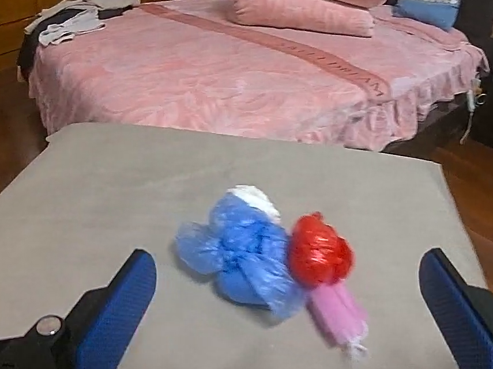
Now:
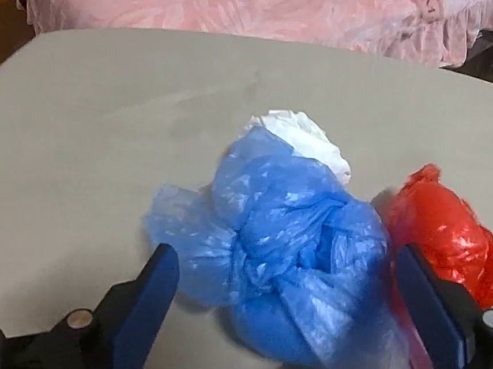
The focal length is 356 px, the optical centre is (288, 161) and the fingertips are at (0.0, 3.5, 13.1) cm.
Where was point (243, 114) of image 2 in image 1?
[223, 187]
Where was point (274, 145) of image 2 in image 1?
[237, 201]
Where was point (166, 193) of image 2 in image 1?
[186, 224]
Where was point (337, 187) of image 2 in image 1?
[265, 219]
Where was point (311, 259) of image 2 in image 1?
[253, 249]
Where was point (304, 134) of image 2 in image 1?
[253, 197]
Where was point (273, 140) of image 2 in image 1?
[236, 199]
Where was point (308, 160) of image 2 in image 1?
[252, 208]
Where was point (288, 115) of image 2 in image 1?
[246, 187]
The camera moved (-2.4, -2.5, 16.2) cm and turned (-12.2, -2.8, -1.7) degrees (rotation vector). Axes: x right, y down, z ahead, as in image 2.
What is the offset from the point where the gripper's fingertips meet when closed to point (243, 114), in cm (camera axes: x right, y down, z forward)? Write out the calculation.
Same point in image 1: (223, 187)
Lens distortion: small
Corrected for the turn = (223, 187) rotated by (12.2, 2.8, 1.7) degrees = (241, 109)
Disparity in y = 109 - 114 = -5 px, too small to triangulate
Depth ~ 24.8 cm
Right of the camera = (x - centre x) * depth / focal length = (243 - 288) * 24.8 / 356 = -3.1 cm
Down from the camera = (y - centre y) * depth / focal length = (114 - 161) * 24.8 / 356 = -3.3 cm
Offset = (right, down, depth) - fingertips = (-3.1, -3.3, 24.8) - (0.0, 3.5, 13.1) = (-3.1, -6.8, 11.7) cm
Between the fingers? no
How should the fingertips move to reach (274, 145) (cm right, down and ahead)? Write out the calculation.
Same point in image 1: (237, 201)
Lens distortion: small
Corrected for the turn = (237, 201) rotated by (12.2, 2.8, 1.7) degrees = (255, 124)
Disparity in y = 124 - 145 = -21 px
Pixels from centre = 124 - 161 = -37 px
Depth = (focal length * move down - pixels from centre * move ahead) / disparity = (356 * (-2.5) - (-37) * 16.2) / (-21) = (-890 - (-599.4)) / (-21) = -290.6 / (-21) = 13.8 cm
Right of the camera = (x - centre x) * depth / focal length = (274 - 288) * 13.8 / 356 = -0.5 cm
Down from the camera = (y - centre y) * depth / focal length = (145 - 161) * 13.8 / 356 = -0.6 cm
Offset = (right, down, depth) - fingertips = (-0.5, -0.6, 13.8) - (0.0, 3.5, 13.1) = (-0.5, -4.1, 0.7) cm
Between the fingers? no
